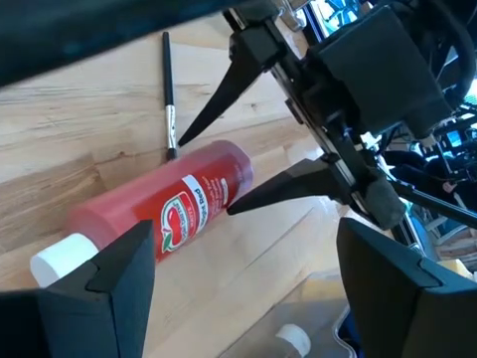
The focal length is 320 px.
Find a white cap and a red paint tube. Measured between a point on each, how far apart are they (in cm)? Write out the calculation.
White cap: at (65, 255), depth ~ 15.0 cm
Red paint tube: at (182, 194), depth ~ 19.3 cm
Offset across the image ~ 5.7 cm
Depth offset = 19.3 - 15.0 = 4.3 cm
Straight-line distance = sqrt(offset across the image**2 + depth offset**2) = sqrt(5.7**2 + 4.3**2) = 7.1 cm
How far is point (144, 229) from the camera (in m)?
0.096
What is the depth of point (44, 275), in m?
0.152
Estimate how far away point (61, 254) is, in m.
0.150
